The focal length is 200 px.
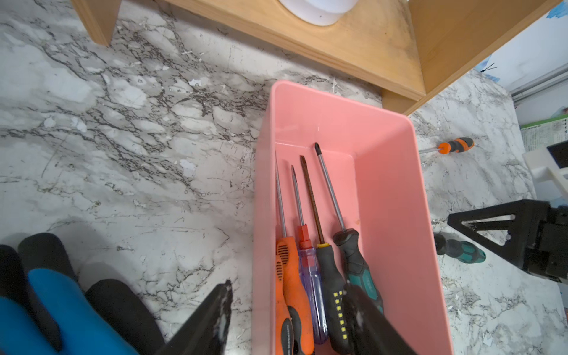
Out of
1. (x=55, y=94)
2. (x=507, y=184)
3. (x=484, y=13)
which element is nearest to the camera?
(x=55, y=94)

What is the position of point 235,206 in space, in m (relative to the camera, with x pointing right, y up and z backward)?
(-0.052, -0.025, -0.204)

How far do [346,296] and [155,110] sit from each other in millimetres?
219

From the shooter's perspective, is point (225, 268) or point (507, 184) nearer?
point (225, 268)

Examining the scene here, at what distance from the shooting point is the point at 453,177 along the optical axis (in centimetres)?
36.3

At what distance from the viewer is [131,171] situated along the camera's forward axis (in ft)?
0.579

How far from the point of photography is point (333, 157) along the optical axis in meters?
0.259

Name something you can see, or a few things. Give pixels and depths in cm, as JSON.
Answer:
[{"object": "orange-handled screwdriver", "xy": [456, 145], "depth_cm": 35.4}]

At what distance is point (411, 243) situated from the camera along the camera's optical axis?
192mm

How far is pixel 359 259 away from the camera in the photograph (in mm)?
213

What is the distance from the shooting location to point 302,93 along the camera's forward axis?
0.165 m

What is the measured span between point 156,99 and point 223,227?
136 mm

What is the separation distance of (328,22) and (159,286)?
272 mm

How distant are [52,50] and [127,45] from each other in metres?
0.056

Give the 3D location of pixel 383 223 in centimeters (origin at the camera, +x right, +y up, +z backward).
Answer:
(10.8, -4.5, -22.2)

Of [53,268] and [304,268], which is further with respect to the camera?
[304,268]

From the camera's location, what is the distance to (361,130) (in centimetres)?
21.7

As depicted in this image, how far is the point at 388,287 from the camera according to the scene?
8.27 inches
